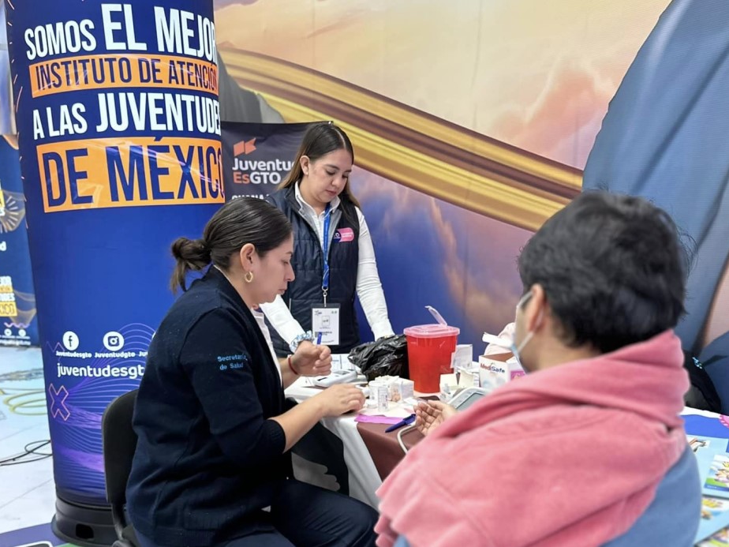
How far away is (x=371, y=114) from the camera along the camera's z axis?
3539 millimetres

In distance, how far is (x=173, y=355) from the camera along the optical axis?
1299mm

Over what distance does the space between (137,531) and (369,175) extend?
2633 mm

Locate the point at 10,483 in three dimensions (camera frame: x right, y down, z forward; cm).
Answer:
(-186, 110, 297)

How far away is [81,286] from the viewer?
7.47 ft

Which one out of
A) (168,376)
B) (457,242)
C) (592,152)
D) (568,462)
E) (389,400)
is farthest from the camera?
(457,242)

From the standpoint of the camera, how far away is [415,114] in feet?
10.9

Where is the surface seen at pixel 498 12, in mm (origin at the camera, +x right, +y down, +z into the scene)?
(678, -1326, 2881)

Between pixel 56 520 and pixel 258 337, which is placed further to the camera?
pixel 56 520

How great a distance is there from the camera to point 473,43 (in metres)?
3.00

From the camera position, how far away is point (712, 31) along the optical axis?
2.20m

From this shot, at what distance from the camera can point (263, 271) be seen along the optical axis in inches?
58.8

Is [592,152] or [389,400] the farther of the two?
[592,152]

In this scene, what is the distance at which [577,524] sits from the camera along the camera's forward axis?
0.66 m

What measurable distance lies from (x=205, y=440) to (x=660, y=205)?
207cm

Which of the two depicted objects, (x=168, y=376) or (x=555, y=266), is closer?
(x=555, y=266)

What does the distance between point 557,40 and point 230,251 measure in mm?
2051

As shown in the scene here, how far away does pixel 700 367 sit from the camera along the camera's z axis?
7.54ft

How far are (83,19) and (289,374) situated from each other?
1.53 metres

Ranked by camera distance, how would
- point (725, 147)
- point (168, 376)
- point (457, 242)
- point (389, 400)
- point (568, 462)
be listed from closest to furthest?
point (568, 462)
point (168, 376)
point (389, 400)
point (725, 147)
point (457, 242)

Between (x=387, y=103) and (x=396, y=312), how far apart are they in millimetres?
1303

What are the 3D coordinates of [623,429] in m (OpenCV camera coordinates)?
(0.30, 0.18, 0.66)

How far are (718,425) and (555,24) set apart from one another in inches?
77.0
